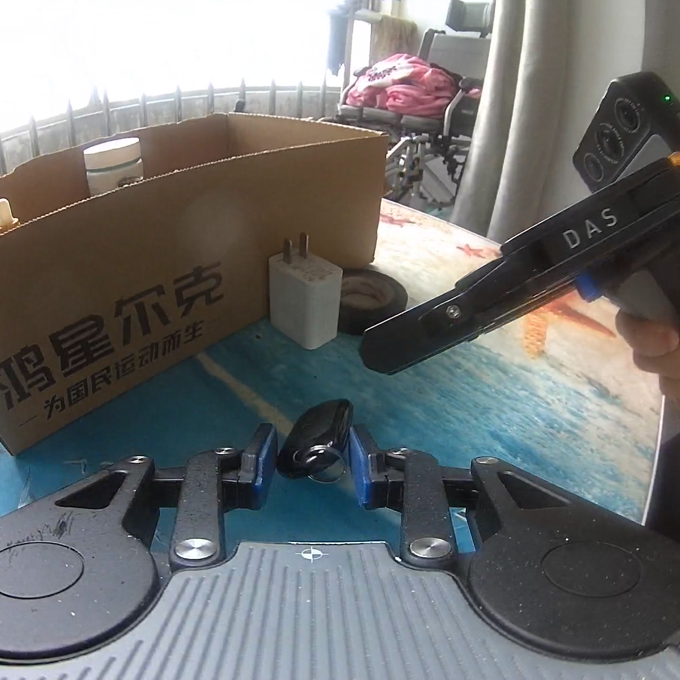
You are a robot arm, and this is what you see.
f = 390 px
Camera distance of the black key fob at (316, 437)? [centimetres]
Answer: About 13.6 centimetres from the camera.
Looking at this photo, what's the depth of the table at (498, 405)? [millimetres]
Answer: It's roughly 199 millimetres from the lens.
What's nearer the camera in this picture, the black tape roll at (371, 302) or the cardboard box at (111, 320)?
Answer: The cardboard box is closer.
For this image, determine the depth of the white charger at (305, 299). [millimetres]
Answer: Its depth is about 213 millimetres.
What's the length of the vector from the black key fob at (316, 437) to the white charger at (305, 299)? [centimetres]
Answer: Estimated: 9.5 centimetres.
